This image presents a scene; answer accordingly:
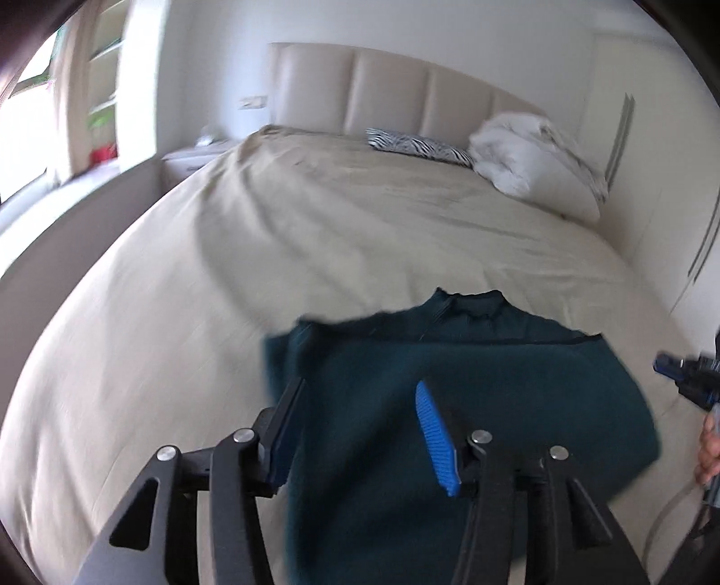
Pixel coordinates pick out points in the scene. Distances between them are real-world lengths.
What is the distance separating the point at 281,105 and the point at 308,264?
1.48 meters

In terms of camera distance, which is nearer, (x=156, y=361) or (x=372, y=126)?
(x=156, y=361)

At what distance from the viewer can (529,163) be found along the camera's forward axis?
830 millimetres

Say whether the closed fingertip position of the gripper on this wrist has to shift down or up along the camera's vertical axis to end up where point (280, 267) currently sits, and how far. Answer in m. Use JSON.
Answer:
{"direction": "up", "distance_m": 0.089}

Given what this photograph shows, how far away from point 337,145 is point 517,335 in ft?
3.86

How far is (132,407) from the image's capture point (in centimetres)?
15.4

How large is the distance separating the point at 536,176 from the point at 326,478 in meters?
1.19

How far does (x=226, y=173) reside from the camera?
1.943 ft

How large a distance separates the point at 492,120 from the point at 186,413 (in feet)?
5.26

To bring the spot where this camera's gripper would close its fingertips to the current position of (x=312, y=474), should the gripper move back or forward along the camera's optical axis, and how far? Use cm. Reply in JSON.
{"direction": "forward", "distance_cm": 2.5}

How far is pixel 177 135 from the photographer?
4.130 feet

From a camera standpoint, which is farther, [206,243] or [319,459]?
[206,243]

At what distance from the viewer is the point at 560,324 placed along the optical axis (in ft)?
1.04

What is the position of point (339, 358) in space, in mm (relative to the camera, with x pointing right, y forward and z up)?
(-18, 226, -40)

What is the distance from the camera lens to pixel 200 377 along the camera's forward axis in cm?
19.2

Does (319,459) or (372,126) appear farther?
(372,126)

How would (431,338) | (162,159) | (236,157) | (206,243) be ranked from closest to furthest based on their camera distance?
(431,338) → (206,243) → (236,157) → (162,159)

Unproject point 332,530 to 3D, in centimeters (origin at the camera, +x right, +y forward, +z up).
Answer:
(-1.8, 13.0, -13.6)

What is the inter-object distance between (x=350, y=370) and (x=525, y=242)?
0.57 m

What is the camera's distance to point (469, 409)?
8.17 inches

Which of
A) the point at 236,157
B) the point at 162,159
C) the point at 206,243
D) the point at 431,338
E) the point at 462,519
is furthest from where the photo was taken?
the point at 162,159

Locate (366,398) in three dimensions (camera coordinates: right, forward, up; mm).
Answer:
(4, 205, -68)

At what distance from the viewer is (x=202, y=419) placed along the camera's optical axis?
6.58 inches

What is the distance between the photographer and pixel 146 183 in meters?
1.05

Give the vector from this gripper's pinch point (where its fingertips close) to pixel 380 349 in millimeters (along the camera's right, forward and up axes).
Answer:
(18, 110, 1)

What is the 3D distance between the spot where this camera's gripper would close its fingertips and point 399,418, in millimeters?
85

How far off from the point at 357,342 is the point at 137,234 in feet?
1.39
